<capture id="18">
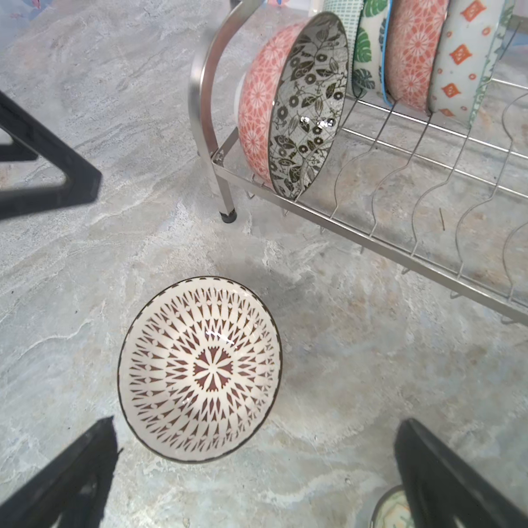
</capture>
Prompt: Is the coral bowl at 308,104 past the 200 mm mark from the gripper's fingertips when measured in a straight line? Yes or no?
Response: yes

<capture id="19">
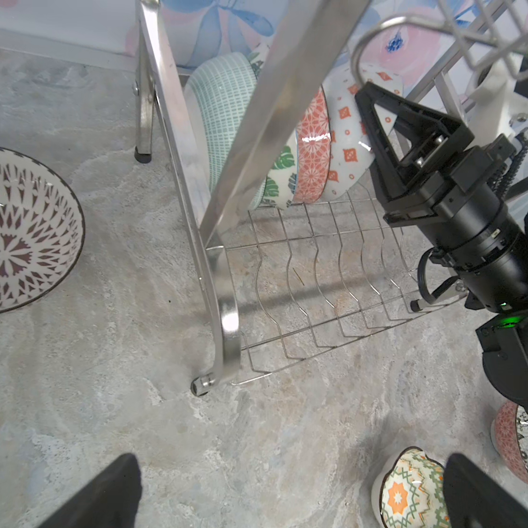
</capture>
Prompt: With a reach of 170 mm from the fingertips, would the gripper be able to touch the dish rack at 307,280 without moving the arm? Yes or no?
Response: no

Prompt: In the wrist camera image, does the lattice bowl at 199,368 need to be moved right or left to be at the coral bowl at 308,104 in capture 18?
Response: right

